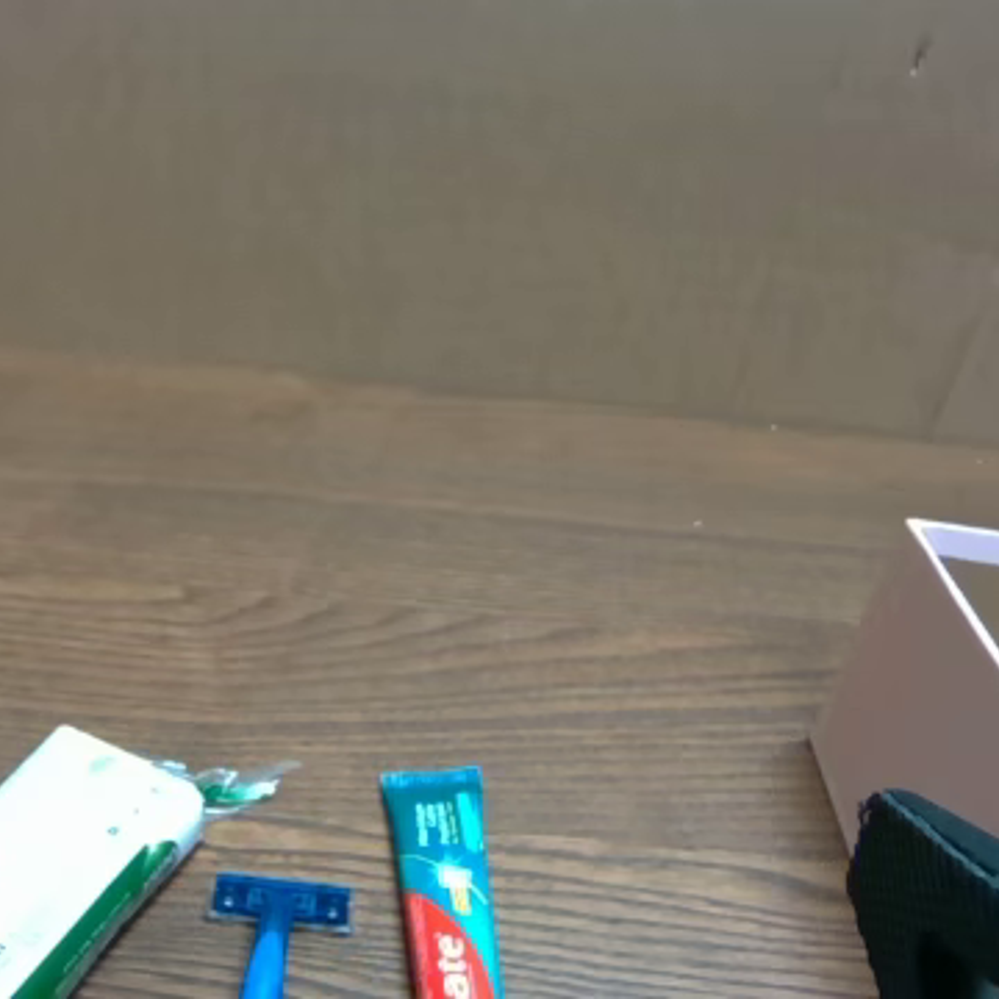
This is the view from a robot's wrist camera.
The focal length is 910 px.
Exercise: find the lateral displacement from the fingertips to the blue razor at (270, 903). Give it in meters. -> 0.043 meters left.
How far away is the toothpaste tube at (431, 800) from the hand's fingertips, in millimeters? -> 214 millimeters.
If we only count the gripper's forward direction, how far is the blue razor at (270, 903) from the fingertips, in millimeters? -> 112 millimeters.
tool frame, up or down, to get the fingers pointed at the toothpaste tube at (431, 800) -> Down.
